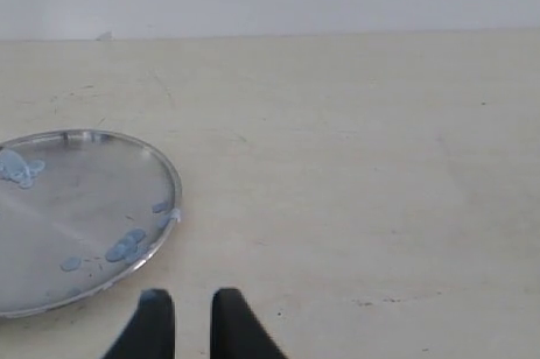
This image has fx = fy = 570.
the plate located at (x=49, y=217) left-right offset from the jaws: left 0.102 m
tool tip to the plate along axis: 0.271 m
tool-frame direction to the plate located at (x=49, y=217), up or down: down
